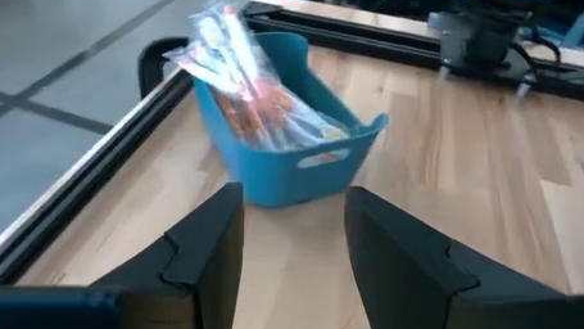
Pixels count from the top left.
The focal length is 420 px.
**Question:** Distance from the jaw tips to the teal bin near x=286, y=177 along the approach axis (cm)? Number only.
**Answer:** 22.8

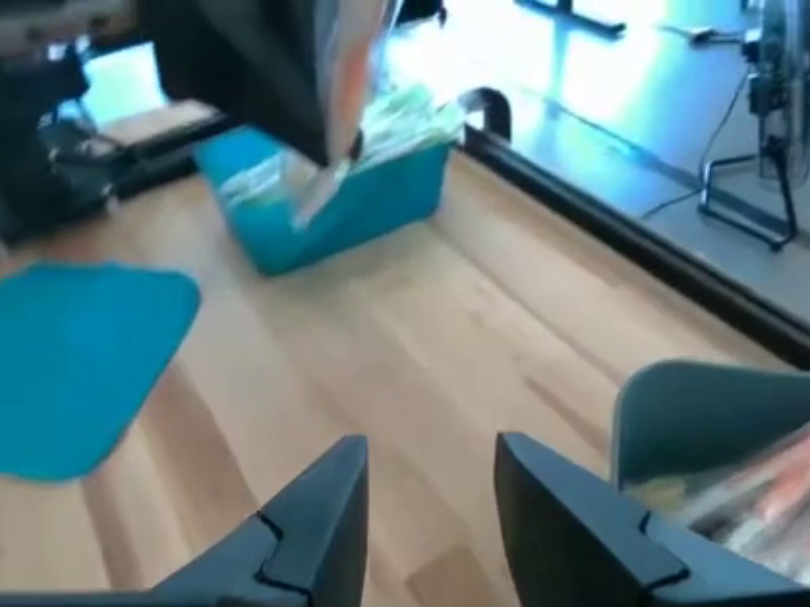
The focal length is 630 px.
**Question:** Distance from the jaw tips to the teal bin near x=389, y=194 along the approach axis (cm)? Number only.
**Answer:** 41.4

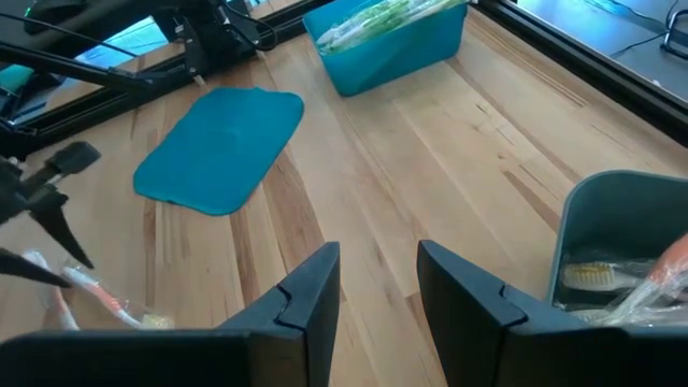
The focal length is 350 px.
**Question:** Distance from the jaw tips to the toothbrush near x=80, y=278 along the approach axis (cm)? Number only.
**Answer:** 21.5

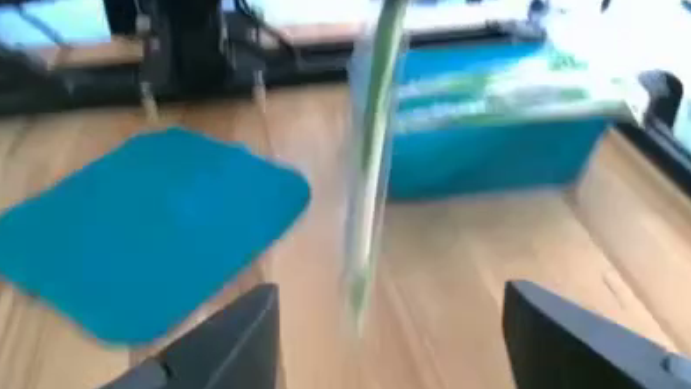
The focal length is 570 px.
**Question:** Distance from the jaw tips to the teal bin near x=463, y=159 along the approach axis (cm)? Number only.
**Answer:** 30.3

